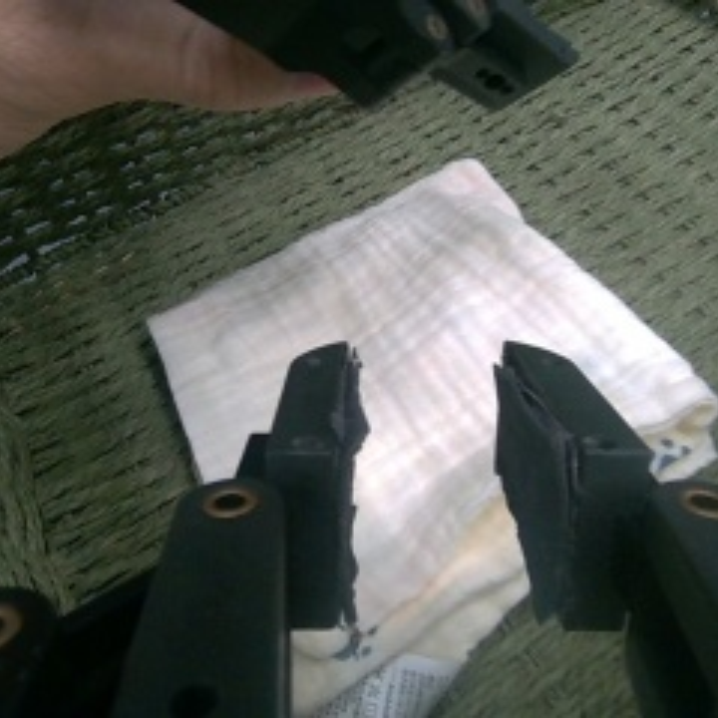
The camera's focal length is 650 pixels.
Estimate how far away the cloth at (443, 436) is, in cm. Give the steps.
Physical size ≈ 13.7 cm
Endpoints: (333, 225), (526, 594)
Size in pixels = √((526 − 333)² + (594 − 225)²) = 416 px
Distance = focal length × physical size ÷ size in pixels = 650 × 13.7 ÷ 416 = 21.4 cm
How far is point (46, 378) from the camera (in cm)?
24.1
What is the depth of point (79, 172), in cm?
25.0
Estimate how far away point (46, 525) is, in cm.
21.2
